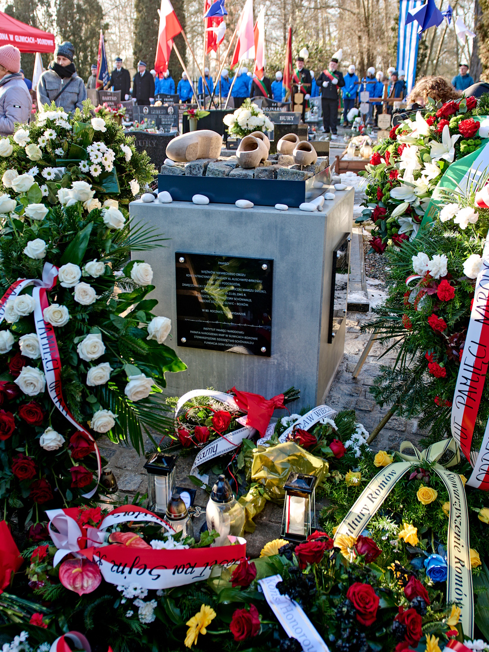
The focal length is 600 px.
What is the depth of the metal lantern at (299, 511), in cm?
258.6
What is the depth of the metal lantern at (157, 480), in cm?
275.8
